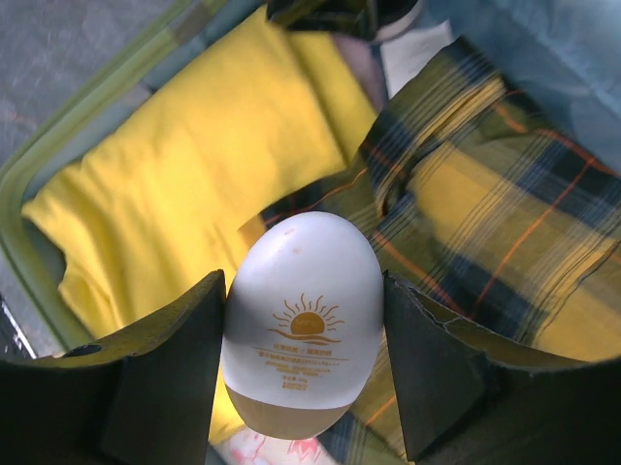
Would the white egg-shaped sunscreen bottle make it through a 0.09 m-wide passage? yes
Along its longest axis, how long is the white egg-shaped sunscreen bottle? I'd put the white egg-shaped sunscreen bottle at 0.084 m.
